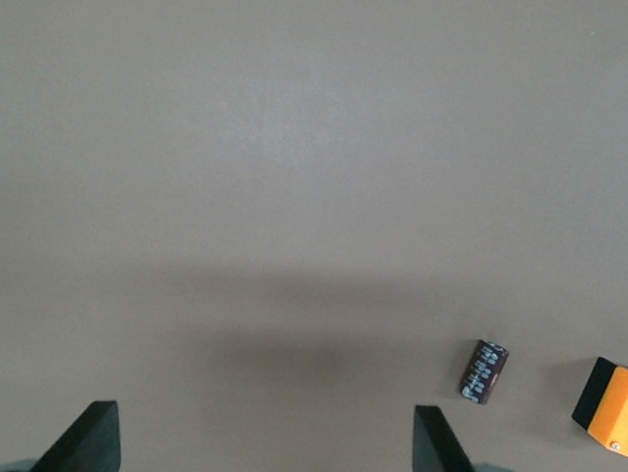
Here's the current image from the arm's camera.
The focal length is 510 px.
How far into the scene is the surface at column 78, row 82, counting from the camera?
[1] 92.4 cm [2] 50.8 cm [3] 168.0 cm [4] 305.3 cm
2
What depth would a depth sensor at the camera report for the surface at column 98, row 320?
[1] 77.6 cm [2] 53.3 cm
2
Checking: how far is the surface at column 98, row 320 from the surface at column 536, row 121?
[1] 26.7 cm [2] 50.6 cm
2
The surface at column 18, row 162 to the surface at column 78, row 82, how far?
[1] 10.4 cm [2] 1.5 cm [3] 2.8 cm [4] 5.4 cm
1
